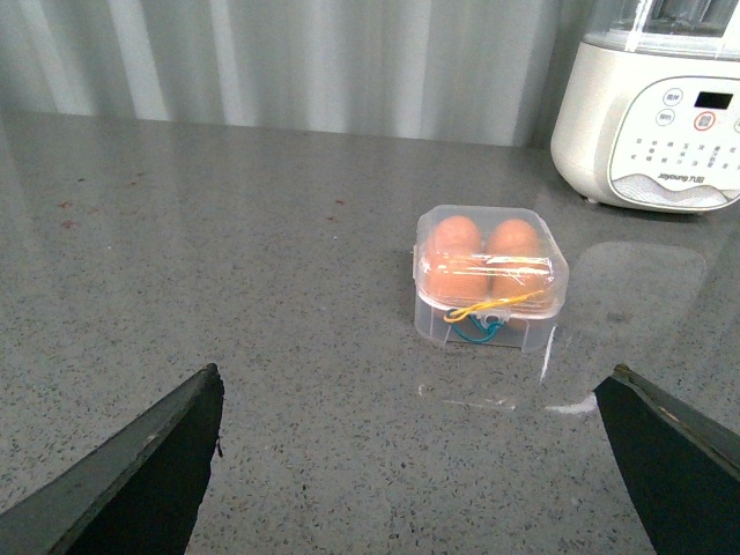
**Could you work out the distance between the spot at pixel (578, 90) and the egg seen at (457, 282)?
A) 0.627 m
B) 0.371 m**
B

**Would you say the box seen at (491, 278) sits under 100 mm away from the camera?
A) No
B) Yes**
A

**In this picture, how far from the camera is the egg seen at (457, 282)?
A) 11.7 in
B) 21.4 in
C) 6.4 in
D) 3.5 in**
A

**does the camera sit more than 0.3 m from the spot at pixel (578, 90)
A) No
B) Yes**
B

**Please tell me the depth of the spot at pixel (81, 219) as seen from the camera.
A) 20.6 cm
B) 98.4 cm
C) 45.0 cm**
C

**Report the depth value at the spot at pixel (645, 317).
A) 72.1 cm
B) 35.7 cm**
B

